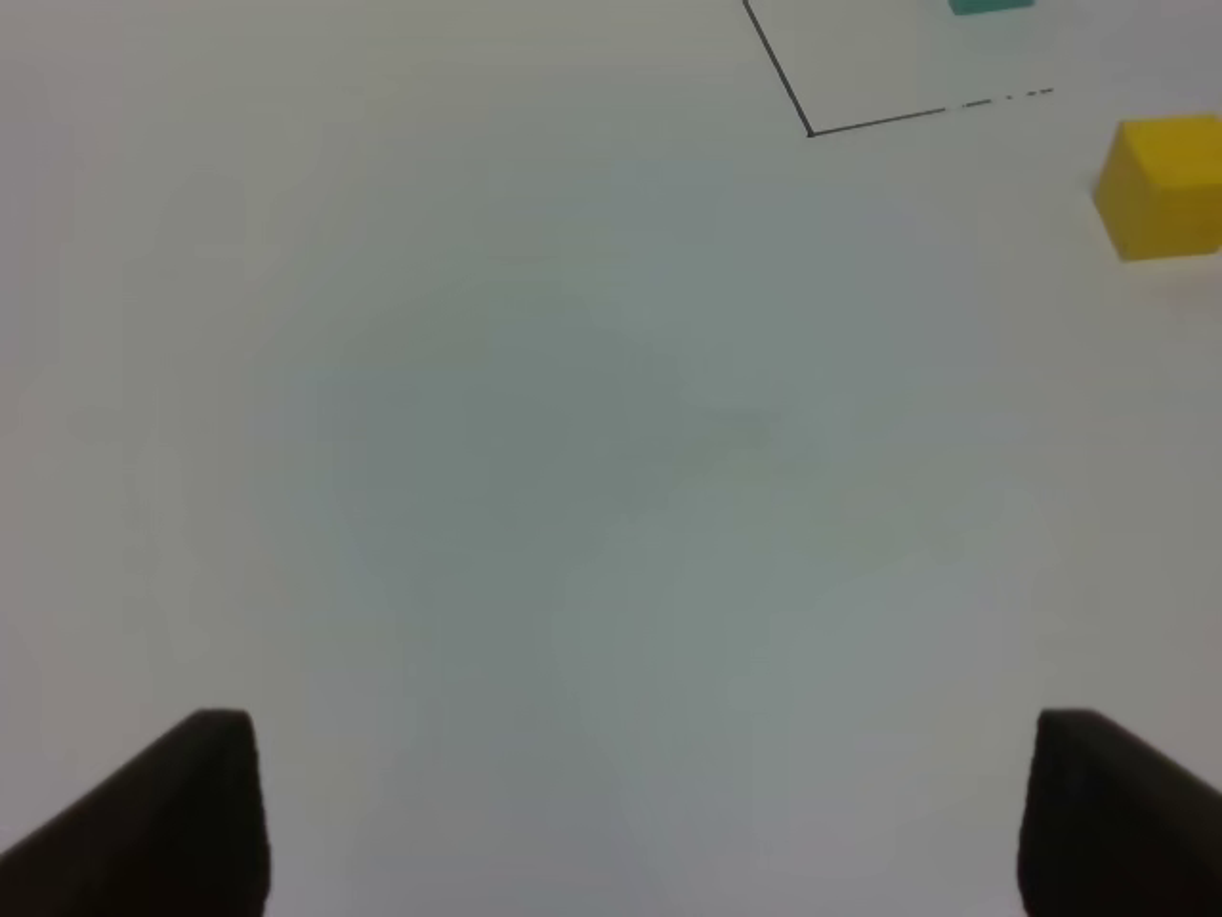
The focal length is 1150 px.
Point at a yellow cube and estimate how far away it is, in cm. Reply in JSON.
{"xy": [1163, 186], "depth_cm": 46.5}
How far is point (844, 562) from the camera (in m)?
0.394
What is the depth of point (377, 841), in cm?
33.4
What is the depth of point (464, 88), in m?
0.571
